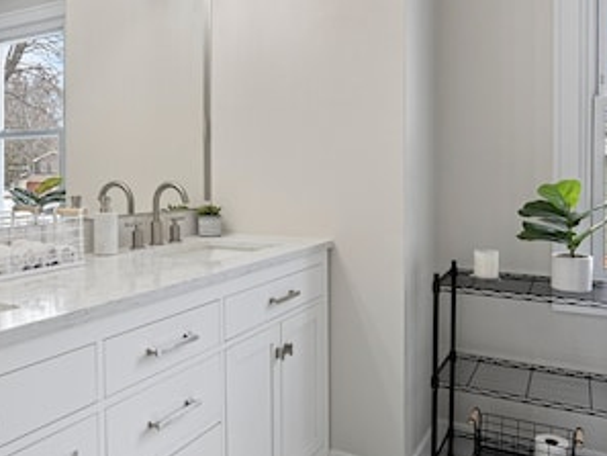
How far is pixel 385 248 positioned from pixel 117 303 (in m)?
1.21

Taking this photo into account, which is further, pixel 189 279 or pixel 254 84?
pixel 254 84

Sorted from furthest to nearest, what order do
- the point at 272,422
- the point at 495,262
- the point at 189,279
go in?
the point at 495,262 > the point at 272,422 > the point at 189,279

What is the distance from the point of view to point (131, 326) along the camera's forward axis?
4.31 feet

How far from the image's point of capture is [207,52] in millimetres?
2467

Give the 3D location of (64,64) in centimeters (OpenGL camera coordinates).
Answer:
(-82, 56, -189)

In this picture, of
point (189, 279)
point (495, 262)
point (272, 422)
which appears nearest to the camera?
point (189, 279)

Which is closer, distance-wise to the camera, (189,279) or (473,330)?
(189,279)

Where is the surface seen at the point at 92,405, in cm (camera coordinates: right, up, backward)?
(-44, -36, -121)

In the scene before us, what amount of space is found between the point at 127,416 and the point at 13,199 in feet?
2.76

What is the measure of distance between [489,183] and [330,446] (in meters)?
1.27

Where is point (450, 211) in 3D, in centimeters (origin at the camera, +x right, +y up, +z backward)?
(64, 8, -265)

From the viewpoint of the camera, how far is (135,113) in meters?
2.23

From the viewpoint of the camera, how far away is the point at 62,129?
1912 millimetres

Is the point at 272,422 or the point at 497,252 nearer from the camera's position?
the point at 272,422

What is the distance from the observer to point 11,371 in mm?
1023

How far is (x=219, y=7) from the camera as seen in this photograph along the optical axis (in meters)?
2.43

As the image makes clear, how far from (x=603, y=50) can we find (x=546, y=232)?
32.8 inches

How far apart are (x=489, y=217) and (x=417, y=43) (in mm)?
819

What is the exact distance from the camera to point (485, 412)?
8.78 feet

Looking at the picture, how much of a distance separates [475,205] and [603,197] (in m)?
0.49

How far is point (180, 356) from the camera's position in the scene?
4.87 ft

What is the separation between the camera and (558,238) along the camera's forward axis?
2.19 metres
